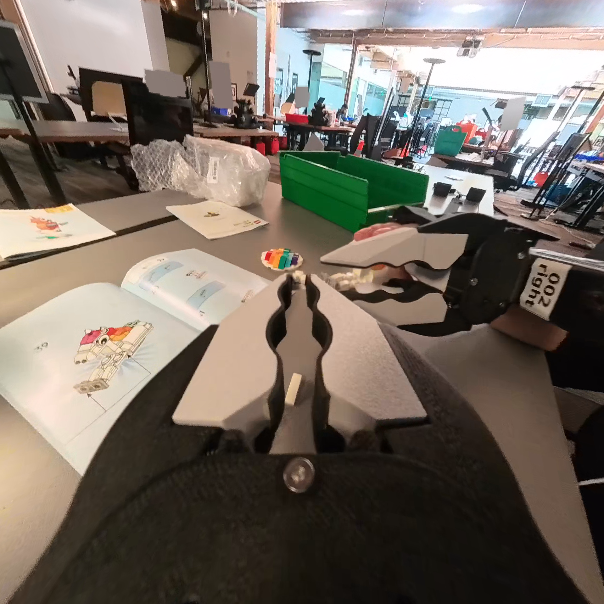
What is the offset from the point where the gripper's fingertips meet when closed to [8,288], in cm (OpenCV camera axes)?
(-32.3, 0.0, 12.6)

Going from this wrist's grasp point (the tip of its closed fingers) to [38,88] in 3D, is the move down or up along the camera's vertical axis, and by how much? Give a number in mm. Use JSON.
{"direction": "up", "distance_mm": 1115}

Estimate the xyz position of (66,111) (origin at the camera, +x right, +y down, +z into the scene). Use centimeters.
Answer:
(-326.8, -263.6, 351.3)

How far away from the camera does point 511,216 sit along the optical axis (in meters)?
3.737

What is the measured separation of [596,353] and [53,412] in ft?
1.827

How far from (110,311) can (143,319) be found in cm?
3.3

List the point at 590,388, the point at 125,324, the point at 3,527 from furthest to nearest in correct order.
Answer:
the point at 590,388 → the point at 125,324 → the point at 3,527

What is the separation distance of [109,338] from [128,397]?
64 mm

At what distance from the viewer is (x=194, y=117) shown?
4.212m

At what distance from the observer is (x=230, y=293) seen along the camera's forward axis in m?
0.287

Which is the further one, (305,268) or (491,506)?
(305,268)

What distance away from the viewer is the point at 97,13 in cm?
472.9

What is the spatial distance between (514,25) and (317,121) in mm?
3254

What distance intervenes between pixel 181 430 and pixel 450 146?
14.355ft

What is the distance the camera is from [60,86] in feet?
15.365

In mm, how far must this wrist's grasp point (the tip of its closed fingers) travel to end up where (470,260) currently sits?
128

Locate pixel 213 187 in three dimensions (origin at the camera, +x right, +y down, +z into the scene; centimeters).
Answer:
(-18.8, -24.1, 53.5)

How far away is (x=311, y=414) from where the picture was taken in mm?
202

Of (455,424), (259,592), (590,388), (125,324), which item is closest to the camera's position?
(259,592)

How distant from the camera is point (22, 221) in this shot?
15.42 inches

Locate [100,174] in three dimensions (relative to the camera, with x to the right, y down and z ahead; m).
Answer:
(-2.634, -1.665, 3.308)

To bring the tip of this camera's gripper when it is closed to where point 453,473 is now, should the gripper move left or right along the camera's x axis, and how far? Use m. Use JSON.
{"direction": "right", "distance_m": 0.032}

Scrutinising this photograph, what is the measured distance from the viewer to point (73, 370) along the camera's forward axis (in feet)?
0.658

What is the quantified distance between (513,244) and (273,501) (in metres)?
0.224

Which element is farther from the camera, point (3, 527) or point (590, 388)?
point (590, 388)

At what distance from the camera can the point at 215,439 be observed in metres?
0.060

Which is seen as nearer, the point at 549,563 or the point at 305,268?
the point at 549,563
